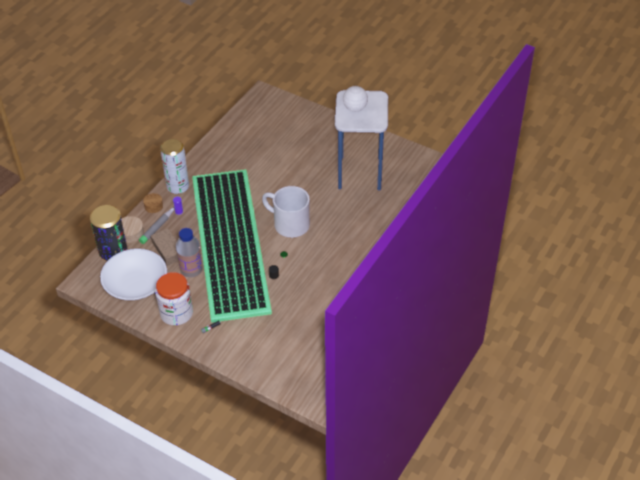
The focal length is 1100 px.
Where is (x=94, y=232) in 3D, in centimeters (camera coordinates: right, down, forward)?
(-49.2, -1.6, 239.6)

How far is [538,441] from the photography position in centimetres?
290.7

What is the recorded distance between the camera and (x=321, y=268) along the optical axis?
2438 mm

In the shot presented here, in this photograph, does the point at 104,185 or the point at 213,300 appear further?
the point at 104,185

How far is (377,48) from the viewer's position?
157.21 inches

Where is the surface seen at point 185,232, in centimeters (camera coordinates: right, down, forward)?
(-28.8, -1.6, 235.2)

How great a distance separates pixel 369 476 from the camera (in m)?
2.542

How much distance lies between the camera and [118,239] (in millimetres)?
2411

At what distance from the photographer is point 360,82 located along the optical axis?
386.9 centimetres

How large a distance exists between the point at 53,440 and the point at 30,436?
0.274ft

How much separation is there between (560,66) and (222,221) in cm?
186.5

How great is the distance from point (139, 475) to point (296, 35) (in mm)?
2374

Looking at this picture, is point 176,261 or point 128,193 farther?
point 128,193

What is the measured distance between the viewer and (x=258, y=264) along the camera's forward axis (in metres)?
2.425

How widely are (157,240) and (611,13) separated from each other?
236.3 cm

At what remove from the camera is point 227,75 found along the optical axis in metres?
3.901

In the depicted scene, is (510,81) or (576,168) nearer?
(510,81)
